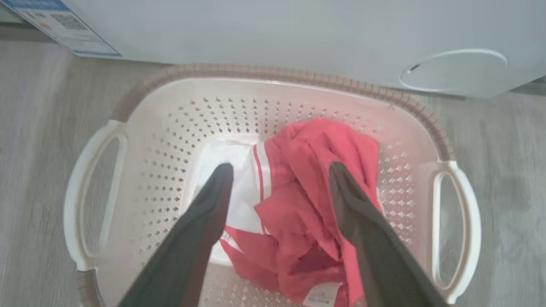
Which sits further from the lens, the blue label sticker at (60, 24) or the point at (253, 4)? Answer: the blue label sticker at (60, 24)
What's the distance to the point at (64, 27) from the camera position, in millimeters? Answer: 289 mm
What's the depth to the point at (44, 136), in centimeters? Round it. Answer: 36 cm
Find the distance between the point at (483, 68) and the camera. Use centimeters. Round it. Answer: 29 cm
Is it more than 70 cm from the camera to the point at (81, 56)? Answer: no
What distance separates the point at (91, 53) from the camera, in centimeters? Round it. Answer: 35 cm
